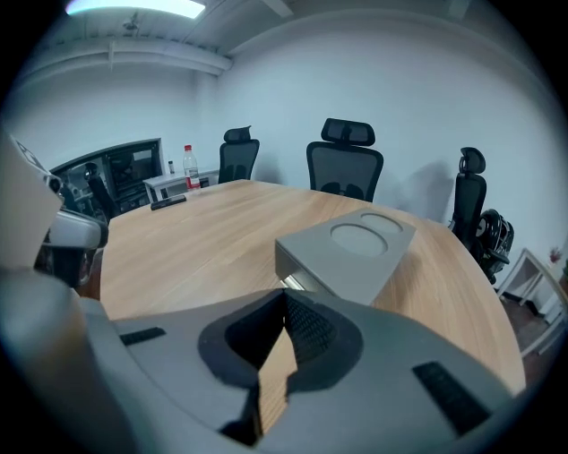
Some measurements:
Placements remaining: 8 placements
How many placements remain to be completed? 8 placements
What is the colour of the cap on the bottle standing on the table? Red
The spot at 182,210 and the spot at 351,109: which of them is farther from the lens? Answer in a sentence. In this photo, of the spot at 182,210 and the spot at 351,109, the more distant one is the spot at 351,109.
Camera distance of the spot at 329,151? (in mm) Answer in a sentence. Judging by eye, the spot at 329,151 is 787 mm from the camera.
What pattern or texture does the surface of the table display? Wood grain
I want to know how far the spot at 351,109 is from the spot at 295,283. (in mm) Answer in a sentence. The segment joining the spot at 351,109 and the spot at 295,283 has a length of 1508 mm.
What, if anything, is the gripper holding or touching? The grey block-like object with circular recesses
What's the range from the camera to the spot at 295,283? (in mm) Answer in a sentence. The spot at 295,283 sits 136 mm from the camera.
